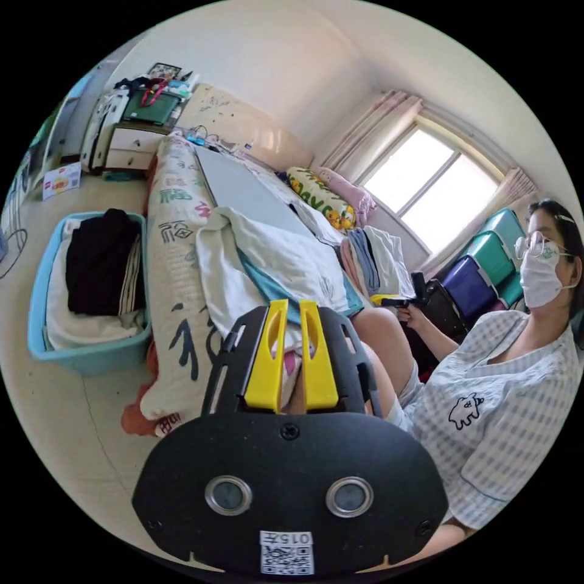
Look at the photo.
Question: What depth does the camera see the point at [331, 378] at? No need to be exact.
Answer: 3 in

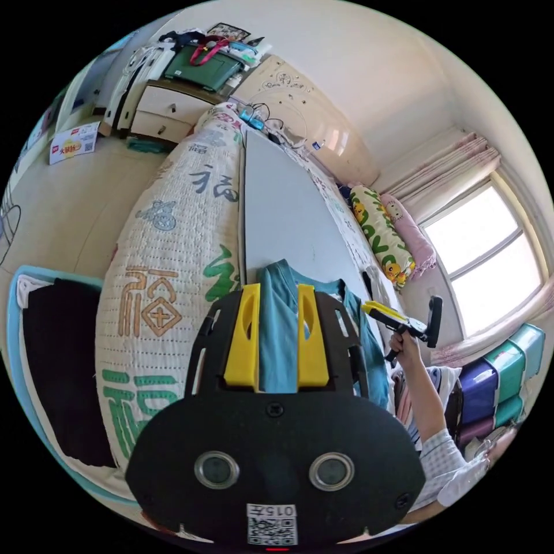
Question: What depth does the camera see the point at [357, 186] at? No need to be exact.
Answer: 51 in

